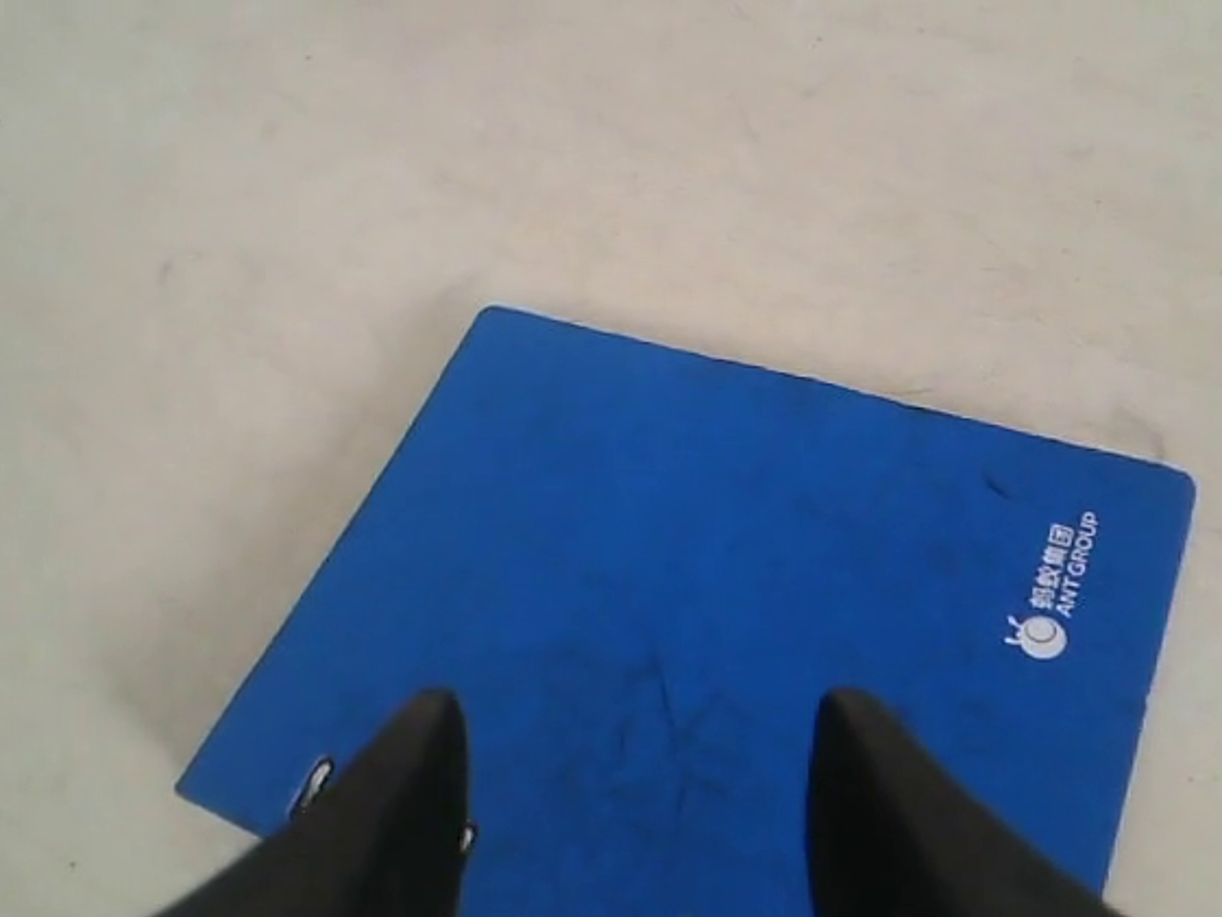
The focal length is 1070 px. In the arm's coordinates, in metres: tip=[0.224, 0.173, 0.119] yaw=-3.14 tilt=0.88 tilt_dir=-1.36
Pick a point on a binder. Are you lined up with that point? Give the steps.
Binder: pixel (715, 547)
Going straight down, the gripper lands at: (759, 897)
Offset right in the image ≈ -0.008 m
Offset up in the image ≈ 0.079 m
Image right, in the arm's axes = (cos(yaw), sin(yaw)) = (cos(-3.14), sin(-3.14)) = (-1.000, -0.002)
Image up, in the arm's axes = (-sin(yaw), cos(yaw)) = (0.002, -1.000)
Move = offset right × image right + offset up × image up = -0.008 × (-1.000, -0.002) + 0.079 × (0.002, -1.000) = (0.008, -0.079) m
Target = tip + move = (0.224, 0.173) + (0.008, -0.079) = (0.232, 0.094) m
Length of the move = √(0.008² + (-0.079)²) = 0.079 m
Lined up (within 0.02 m)? 0.079 ≥ 0.02, so no
